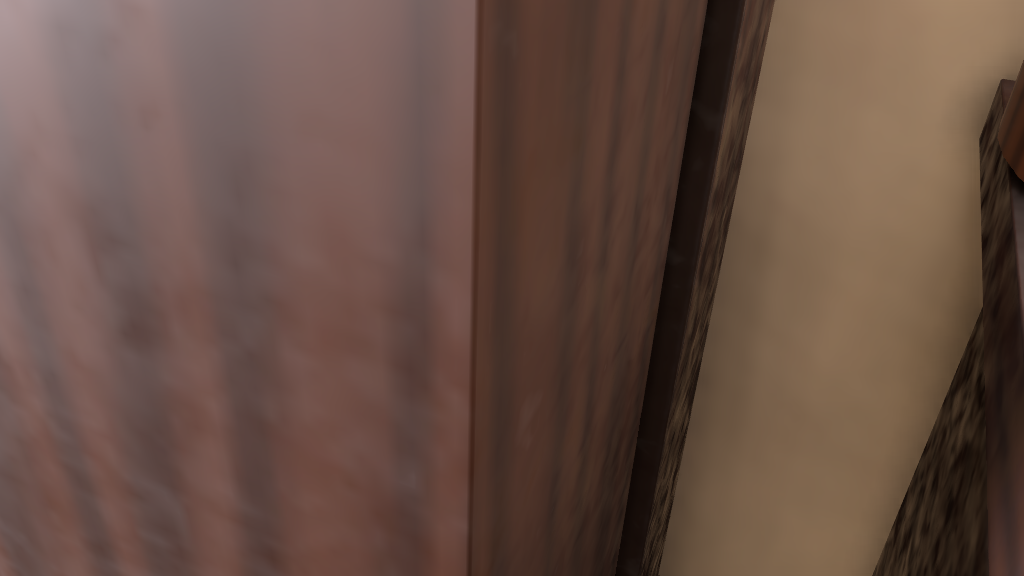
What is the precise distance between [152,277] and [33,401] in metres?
0.130

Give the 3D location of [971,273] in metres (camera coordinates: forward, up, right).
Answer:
(0.888, 0.014, 0.457)

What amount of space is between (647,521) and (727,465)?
0.454 meters

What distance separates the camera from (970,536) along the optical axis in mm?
675

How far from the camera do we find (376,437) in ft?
1.052

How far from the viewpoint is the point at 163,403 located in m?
0.364

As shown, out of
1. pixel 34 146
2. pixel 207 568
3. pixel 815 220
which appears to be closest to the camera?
pixel 34 146

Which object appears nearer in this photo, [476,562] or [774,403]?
[476,562]

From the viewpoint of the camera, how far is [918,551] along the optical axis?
0.853 m

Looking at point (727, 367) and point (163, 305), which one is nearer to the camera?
point (163, 305)

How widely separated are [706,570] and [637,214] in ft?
3.030

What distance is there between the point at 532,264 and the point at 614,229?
0.116m

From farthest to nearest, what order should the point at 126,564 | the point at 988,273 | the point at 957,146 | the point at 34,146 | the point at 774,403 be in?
the point at 774,403 → the point at 957,146 → the point at 988,273 → the point at 126,564 → the point at 34,146

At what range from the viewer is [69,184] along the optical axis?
31.7cm

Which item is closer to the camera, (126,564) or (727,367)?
(126,564)

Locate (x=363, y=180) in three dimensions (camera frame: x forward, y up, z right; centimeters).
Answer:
(26.2, 3.2, -4.4)

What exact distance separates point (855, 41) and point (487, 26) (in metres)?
0.696

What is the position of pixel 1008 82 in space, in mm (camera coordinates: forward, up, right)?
(781, 180, 434)

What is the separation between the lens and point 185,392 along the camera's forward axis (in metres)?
0.354

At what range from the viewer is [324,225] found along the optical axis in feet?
0.911

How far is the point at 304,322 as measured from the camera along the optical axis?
30.4 cm

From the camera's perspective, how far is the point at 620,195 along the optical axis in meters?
0.414

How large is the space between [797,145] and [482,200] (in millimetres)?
713
